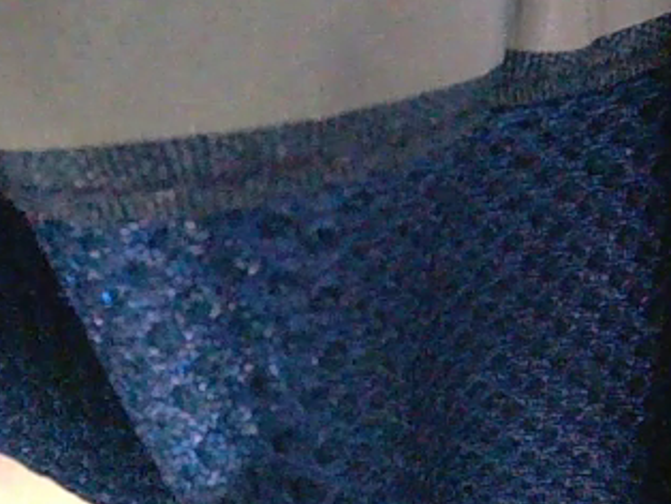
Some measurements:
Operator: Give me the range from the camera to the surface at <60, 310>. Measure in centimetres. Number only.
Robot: 7.3
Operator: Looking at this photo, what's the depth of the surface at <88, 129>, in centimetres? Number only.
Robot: 5.2
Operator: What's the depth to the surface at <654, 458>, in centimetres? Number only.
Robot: 8.9
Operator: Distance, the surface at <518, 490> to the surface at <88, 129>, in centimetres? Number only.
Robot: 6.0
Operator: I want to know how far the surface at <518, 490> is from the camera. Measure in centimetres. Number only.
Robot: 8.8
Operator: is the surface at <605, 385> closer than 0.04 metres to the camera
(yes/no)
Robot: no
